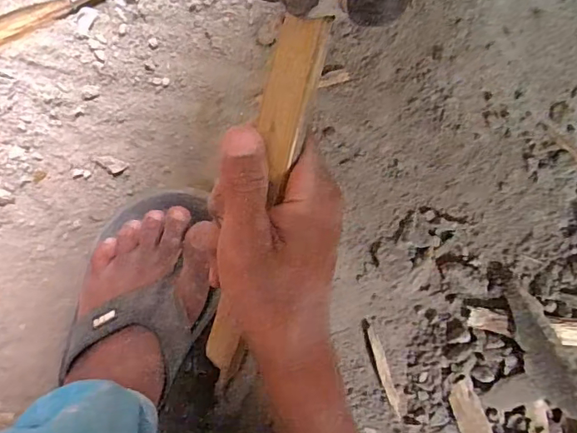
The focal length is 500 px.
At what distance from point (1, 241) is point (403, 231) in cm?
35.2

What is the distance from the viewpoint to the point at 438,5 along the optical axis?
1.315 ft

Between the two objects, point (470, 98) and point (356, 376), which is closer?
point (470, 98)

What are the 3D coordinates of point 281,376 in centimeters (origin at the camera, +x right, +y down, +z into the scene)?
(-0.4, 8.1, 26.0)

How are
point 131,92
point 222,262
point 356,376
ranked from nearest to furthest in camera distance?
point 222,262
point 131,92
point 356,376

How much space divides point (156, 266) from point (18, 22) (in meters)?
0.228

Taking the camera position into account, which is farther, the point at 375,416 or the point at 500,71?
the point at 375,416

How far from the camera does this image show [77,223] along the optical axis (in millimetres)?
434

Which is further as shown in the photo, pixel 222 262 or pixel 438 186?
pixel 438 186

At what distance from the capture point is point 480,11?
0.405m

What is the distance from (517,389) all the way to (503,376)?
0.057 ft

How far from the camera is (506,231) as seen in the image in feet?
1.436

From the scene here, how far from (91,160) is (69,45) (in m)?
0.095

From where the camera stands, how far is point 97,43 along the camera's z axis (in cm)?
39.5

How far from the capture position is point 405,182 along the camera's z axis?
43.0cm

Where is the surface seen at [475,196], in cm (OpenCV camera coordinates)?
(15.7, -1.7, 43.2)

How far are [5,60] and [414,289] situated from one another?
397 mm

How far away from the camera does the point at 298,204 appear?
0.847 feet

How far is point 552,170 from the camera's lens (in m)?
0.430

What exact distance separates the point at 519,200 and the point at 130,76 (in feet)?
1.125

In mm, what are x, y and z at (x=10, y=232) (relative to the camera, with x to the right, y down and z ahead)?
(-245, 14, 434)

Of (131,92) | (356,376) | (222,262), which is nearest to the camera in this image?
(222,262)

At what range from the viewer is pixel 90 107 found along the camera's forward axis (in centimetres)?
40.9
